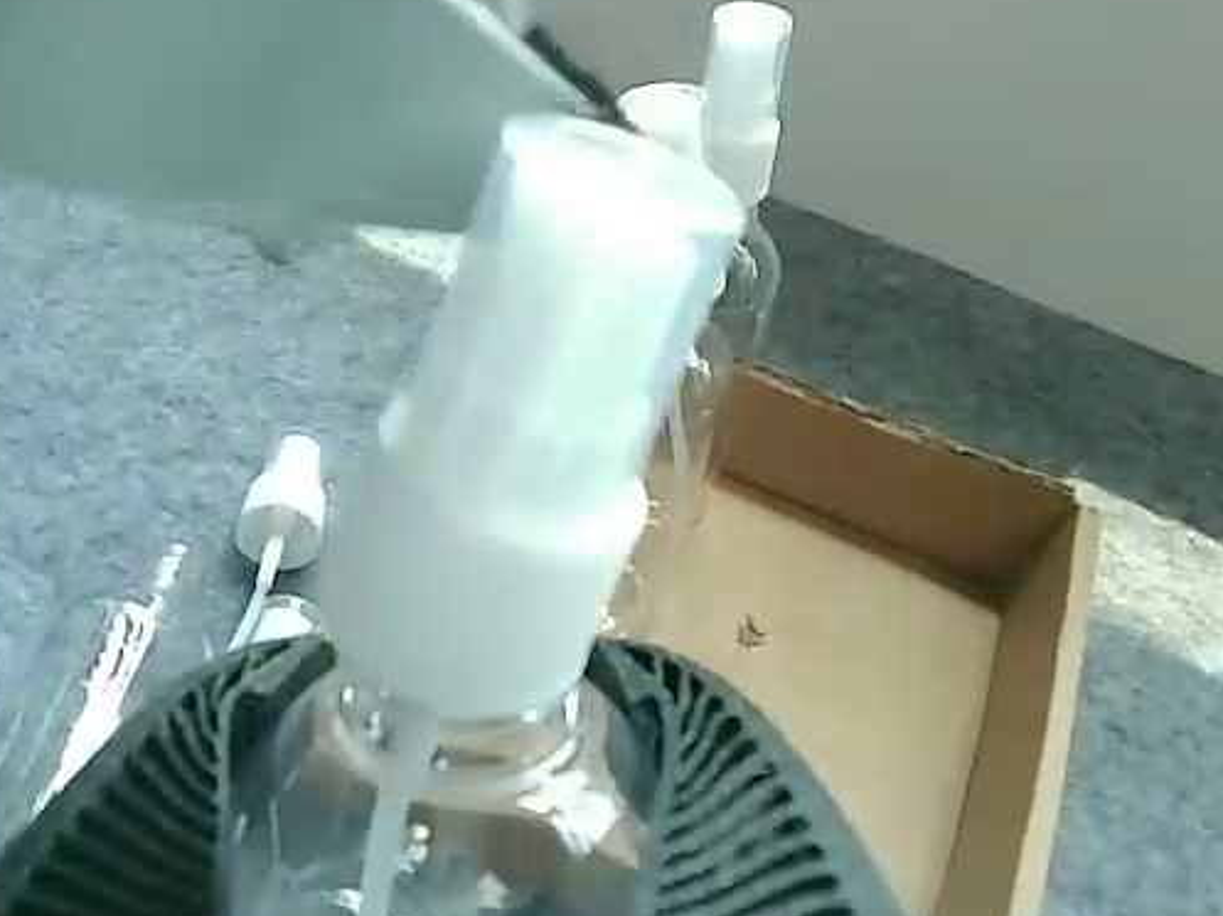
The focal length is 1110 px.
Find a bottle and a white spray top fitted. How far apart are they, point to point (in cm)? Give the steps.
Bottle: pixel (441, 803), depth ≈ 10.2 cm
White spray top fitted: pixel (495, 508), depth ≈ 9.1 cm
Gap in the image plane ≈ 2.8 cm
Depth gap = 10.2 − 9.1 = 1.1 cm
Distance = √(gap in the image plane² + depth gap²) = √(2.8² + 1.1²) = 3.0 cm
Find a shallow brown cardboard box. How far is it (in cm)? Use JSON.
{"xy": [906, 572], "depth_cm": 32.5}
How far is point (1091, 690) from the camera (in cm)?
30.3
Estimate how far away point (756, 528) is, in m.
0.331
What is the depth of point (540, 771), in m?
0.102
